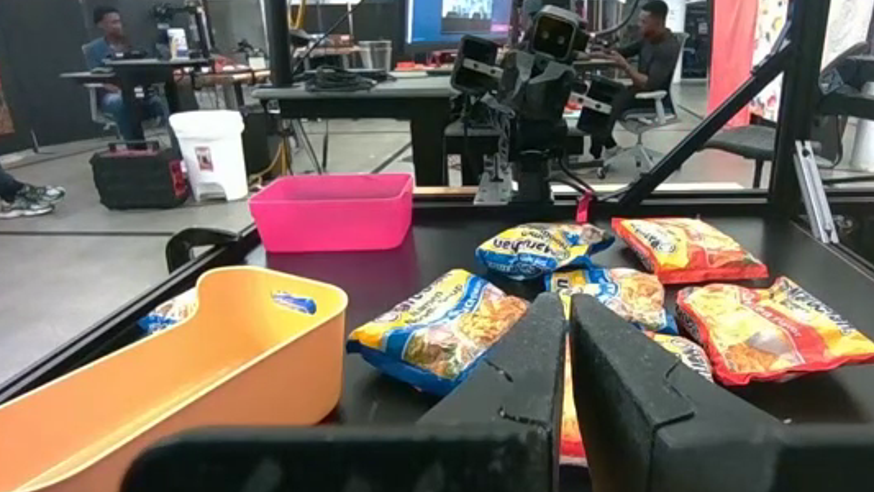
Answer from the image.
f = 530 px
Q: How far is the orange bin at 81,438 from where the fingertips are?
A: Approximately 37.4 centimetres.
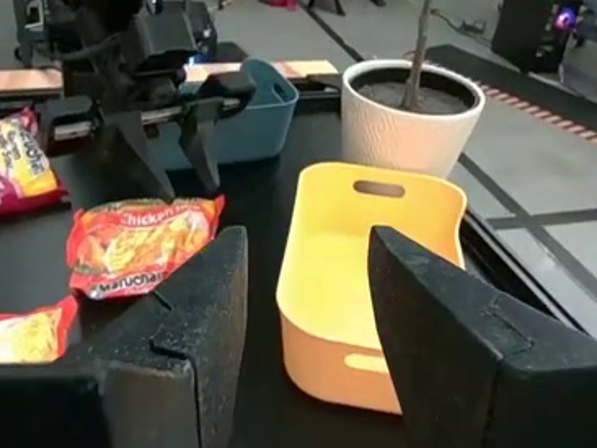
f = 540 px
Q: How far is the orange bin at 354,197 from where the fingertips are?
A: Approximately 38.7 centimetres.
